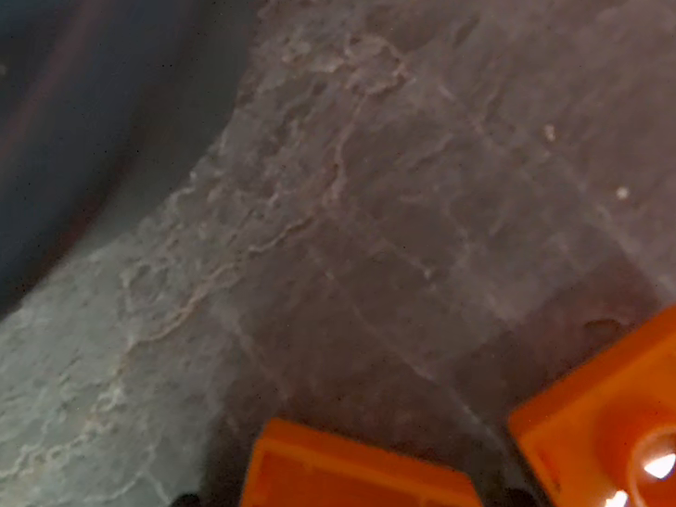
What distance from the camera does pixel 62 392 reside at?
103 mm

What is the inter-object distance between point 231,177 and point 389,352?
0.036 m

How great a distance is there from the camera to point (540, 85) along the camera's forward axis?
0.097m

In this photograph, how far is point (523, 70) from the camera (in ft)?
0.317

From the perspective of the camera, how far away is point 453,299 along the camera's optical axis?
0.326ft

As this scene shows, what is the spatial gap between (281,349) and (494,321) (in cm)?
3.4

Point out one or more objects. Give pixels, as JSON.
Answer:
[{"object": "teal container", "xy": [80, 177]}]

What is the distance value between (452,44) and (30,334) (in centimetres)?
8.1

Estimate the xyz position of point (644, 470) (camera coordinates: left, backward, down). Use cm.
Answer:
(-4.3, -9.0, 2.8)

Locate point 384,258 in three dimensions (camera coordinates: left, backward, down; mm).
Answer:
(-7, -99, 0)

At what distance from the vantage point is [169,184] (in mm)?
100

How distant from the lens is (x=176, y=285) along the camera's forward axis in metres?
0.101

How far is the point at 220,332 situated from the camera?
101mm

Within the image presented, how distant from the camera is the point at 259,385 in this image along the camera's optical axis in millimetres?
102
